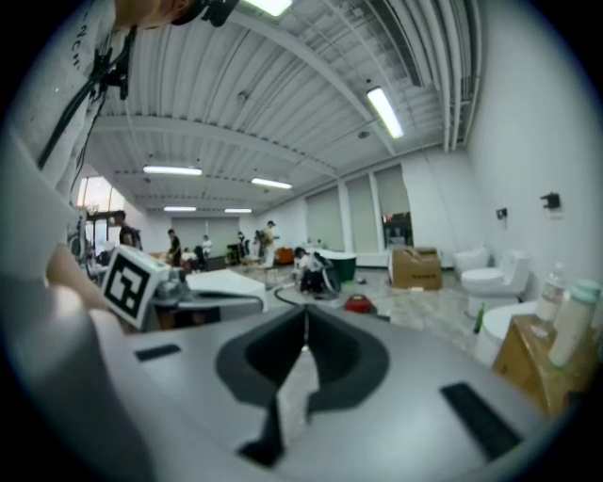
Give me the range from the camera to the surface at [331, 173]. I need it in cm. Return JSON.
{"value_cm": 378.8}
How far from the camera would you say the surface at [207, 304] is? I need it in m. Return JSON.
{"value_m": 0.130}
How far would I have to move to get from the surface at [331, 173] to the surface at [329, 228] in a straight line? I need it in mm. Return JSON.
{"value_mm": 1728}
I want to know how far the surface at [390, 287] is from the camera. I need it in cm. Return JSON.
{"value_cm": 214.9}
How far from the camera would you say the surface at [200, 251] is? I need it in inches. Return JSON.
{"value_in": 221.6}
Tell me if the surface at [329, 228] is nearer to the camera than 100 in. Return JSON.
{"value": false}
